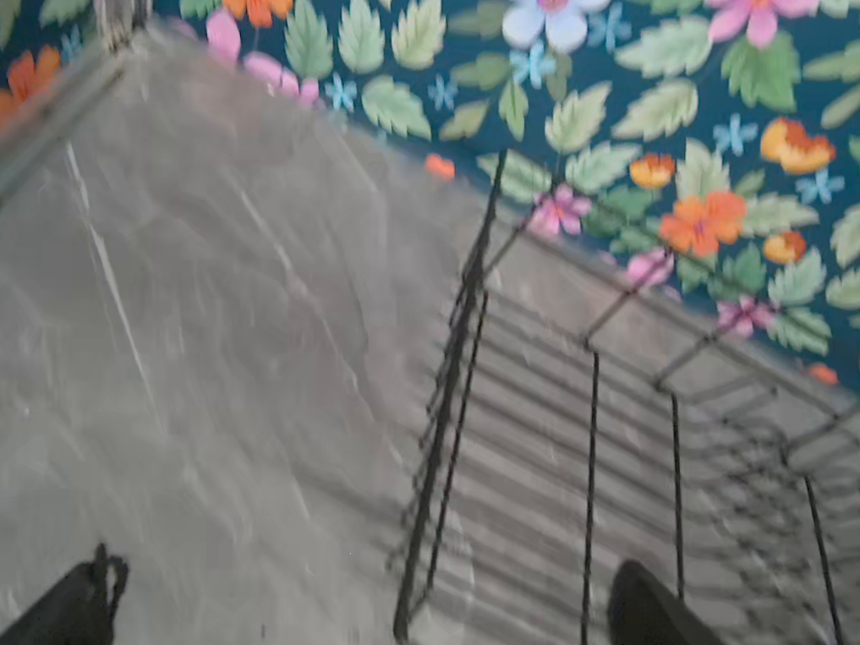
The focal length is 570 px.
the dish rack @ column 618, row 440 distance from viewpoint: 18.8 inches.
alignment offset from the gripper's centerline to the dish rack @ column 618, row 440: Right 8.7 inches, down 9.6 inches.
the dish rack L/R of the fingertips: Right.
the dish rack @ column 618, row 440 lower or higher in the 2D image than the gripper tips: Higher.
